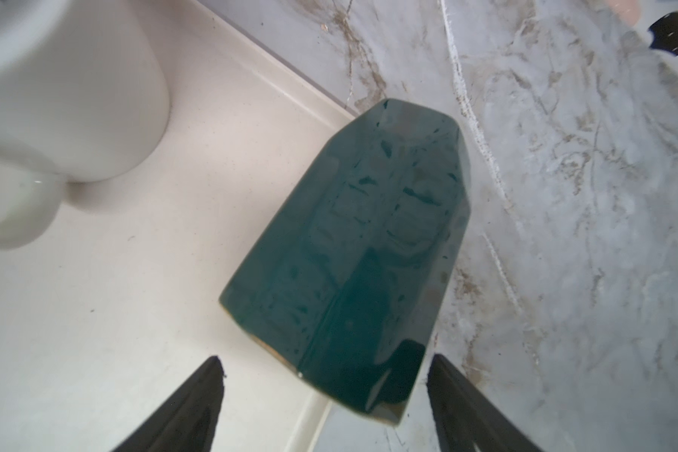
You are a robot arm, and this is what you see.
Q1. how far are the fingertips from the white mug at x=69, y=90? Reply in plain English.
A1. Distance from the fingertips to the white mug at x=69, y=90: 12.0 cm.

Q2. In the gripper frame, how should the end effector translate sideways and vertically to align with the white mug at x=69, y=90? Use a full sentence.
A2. Shift 7.9 cm left and 8.8 cm up.

